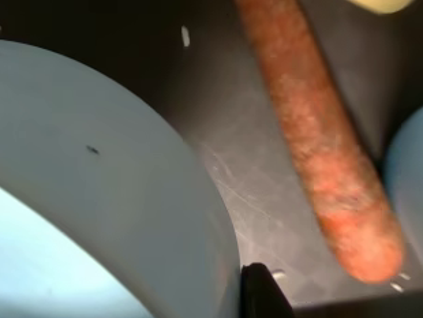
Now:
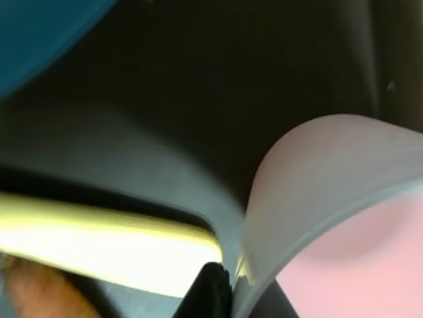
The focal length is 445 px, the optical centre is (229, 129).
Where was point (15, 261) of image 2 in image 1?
out of view
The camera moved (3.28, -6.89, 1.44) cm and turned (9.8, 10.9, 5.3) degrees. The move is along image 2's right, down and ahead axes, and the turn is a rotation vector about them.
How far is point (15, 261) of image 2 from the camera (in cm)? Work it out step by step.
Same point in image 1: out of view, so can't triangulate
Depth by eye ~ 12.4 cm
